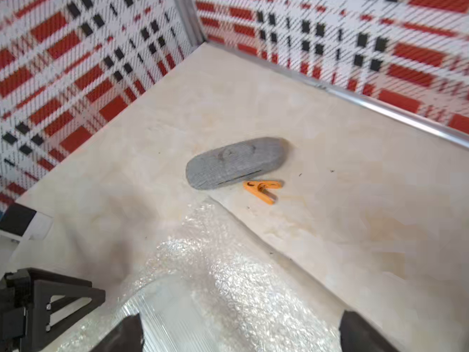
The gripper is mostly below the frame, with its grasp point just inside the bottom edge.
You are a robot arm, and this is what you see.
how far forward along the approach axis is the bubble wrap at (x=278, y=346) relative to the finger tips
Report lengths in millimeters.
116 mm.
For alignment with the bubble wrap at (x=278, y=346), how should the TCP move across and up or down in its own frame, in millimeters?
Move 49 mm to the right and 178 mm down.
